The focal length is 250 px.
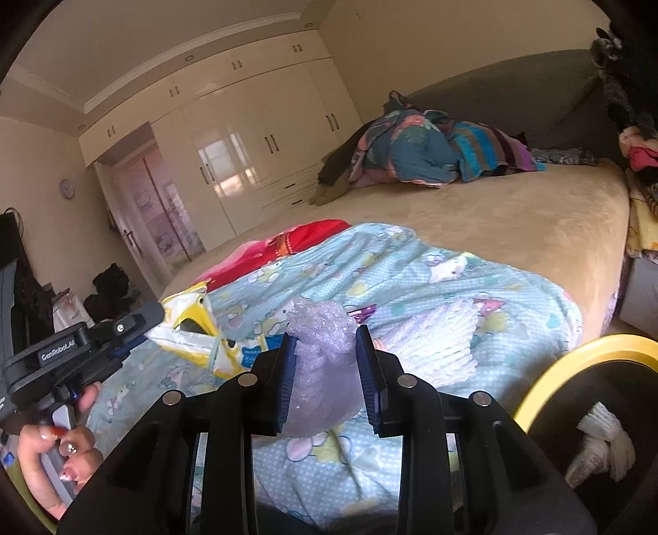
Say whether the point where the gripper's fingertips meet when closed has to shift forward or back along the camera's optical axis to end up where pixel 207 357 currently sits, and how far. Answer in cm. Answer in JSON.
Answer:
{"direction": "forward", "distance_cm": 3.0}

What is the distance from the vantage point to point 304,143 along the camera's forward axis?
268.6 centimetres

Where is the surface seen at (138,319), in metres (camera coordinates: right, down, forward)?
(-0.136, 0.036, 0.142)

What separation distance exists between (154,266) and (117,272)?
109.1cm

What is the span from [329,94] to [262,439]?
333.5cm

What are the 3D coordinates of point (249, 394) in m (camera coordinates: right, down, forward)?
(-0.025, 0.040, 0.072)

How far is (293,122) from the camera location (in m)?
2.566

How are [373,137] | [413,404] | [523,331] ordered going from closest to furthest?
1. [413,404]
2. [523,331]
3. [373,137]

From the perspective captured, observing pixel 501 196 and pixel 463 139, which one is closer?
pixel 501 196

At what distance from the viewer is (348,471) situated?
0.182 metres

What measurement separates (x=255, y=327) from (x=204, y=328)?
0.961 feet

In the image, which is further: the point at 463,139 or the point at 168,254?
the point at 168,254

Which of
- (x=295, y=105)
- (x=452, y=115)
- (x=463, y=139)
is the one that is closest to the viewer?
(x=463, y=139)

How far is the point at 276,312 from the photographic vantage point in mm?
468

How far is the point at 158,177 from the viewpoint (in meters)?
2.797

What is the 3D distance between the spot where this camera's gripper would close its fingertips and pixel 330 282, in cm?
37.1

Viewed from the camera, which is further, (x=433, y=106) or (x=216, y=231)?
(x=216, y=231)

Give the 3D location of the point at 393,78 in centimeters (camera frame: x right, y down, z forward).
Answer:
(65.7, -189.3, 191.1)

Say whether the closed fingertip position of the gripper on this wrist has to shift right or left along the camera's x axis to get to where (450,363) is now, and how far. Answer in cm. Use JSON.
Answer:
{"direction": "right", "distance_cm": 8.1}

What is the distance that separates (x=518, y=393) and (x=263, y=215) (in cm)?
286.2

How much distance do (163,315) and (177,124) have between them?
298.9 centimetres

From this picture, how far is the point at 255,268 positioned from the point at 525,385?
0.733 meters

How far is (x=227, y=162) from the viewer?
8.078 feet

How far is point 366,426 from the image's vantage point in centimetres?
20.8

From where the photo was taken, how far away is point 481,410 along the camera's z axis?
0.191ft

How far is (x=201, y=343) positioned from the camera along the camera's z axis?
0.521 ft

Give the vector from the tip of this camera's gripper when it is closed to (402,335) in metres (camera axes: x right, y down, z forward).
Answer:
(0.046, 0.004, 0.020)
